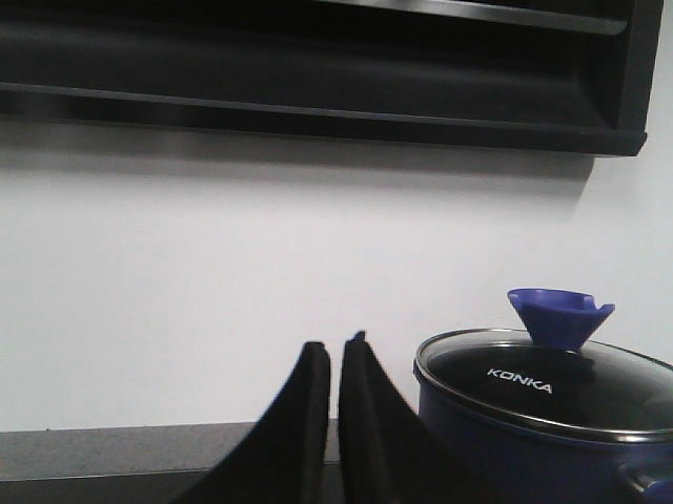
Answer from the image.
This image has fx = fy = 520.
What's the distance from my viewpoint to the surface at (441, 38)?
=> 52.6 cm from the camera.
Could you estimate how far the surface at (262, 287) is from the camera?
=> It's 54.2 cm away.
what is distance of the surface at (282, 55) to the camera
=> It's about 49.8 cm away.
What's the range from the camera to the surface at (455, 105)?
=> Looks like 52.0 cm.
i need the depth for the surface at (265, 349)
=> Depth: 55.1 cm.
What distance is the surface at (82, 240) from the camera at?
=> Roughly 50.0 cm.
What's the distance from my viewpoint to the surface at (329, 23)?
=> Somewhere near 49.3 cm.
